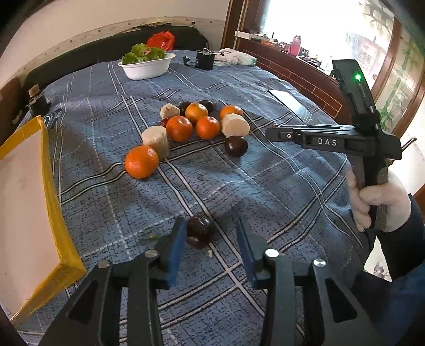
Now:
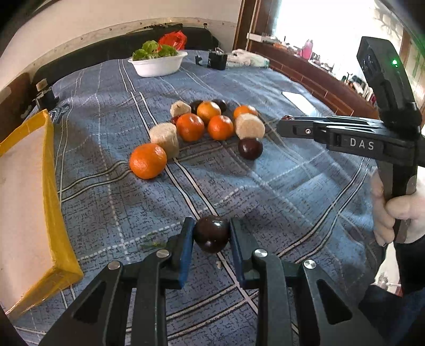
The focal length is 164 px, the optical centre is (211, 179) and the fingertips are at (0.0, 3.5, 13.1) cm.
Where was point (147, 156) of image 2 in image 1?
[140, 158]
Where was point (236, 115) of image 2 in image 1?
[223, 115]
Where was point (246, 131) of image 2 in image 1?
[231, 130]
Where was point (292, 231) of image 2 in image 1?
[276, 221]
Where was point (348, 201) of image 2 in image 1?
[333, 193]
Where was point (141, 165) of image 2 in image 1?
[135, 166]
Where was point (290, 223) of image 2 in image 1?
[274, 214]
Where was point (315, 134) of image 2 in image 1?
[294, 137]
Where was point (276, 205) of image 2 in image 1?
[260, 198]
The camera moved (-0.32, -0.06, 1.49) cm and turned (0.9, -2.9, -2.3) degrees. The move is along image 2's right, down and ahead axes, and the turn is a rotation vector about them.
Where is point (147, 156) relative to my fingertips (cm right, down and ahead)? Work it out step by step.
Same point in image 1: (140, 158)
Lens distortion: small
Without the rotation = (140, 158) rotated by (-0.9, 2.9, 2.3) degrees = (151, 158)
Disparity in x = 151 - 147 = 4 px, too small to triangulate
Estimated depth ≈ 14.2 cm
Right of the camera ≈ -6.0 cm
Down from the camera ≈ -2.0 cm
Offset = (right, down, depth) - fingertips = (-6.0, -2.0, 14.2) - (0.0, 3.5, 13.1) = (-6.0, -5.5, 1.1) cm
Between the fingers? no
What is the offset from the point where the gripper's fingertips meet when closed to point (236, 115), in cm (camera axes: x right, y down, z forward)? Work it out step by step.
Same point in image 1: (223, 115)
Lens distortion: small
Without the rotation = (223, 115) rotated by (-0.9, 2.9, 2.3) degrees = (234, 118)
Disparity in y = 118 - 115 = 3 px, too small to triangulate
Estimated depth ≈ 21.7 cm
Right of the camera ≈ 3.5 cm
Down from the camera ≈ -9.0 cm
Offset = (right, down, depth) - fingertips = (3.5, -9.0, 21.7) - (0.0, 3.5, 13.1) = (3.5, -12.5, 8.6) cm
Between the fingers? no
